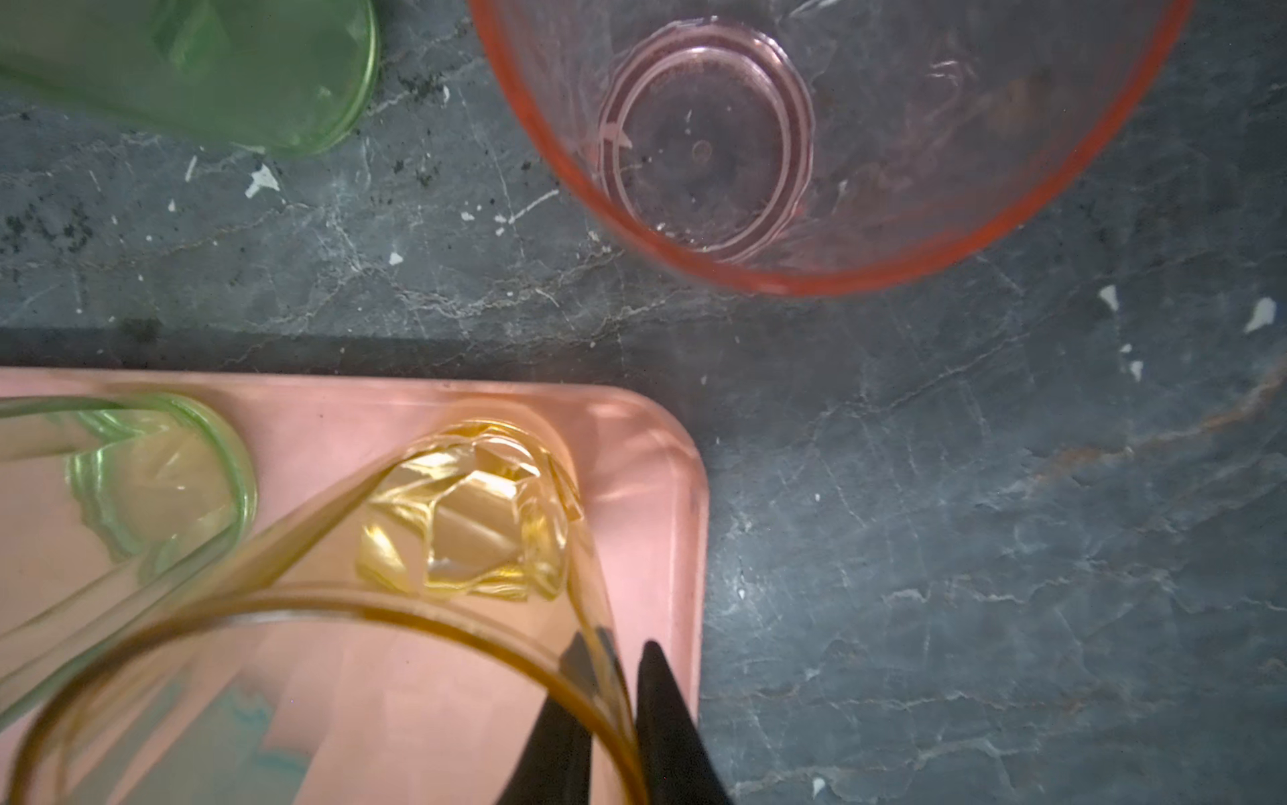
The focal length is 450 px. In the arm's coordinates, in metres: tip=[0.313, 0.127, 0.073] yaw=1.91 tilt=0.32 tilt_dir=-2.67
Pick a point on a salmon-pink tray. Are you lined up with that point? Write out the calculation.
Salmon-pink tray: pixel (315, 426)
Where the gripper would land: (618, 532)
Gap right in the image ≈ -0.102 m
Gap up in the image ≈ 0.034 m
Image right, in the arm's axes = (cos(yaw), sin(yaw)) = (cos(1.91), sin(1.91)) = (-0.333, 0.943)
Image up, in the arm's axes = (-sin(yaw), cos(yaw)) = (-0.943, -0.333)
Move = gap right × image right + gap up × image up = -0.102 × (-0.333, 0.943) + 0.034 × (-0.943, -0.333) = (0.002, -0.108) m
Goal = tip + move = (0.313, 0.127) + (0.002, -0.108) = (0.315, 0.019) m
Length of the move = √(0.002² + (-0.108)²) = 0.108 m
Lined up (within 0.02 m)? 0.108 ≥ 0.02, so no
